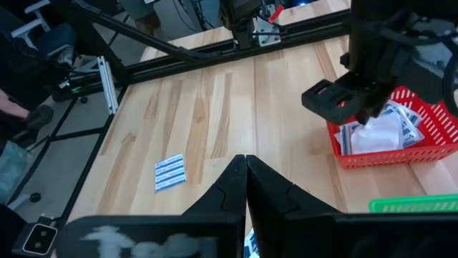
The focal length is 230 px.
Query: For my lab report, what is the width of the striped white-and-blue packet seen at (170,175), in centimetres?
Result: 5.9 cm
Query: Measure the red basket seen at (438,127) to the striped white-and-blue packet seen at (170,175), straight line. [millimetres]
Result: 423 mm
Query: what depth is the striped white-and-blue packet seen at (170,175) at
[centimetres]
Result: 43.8 cm
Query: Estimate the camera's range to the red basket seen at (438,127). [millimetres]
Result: 316 mm
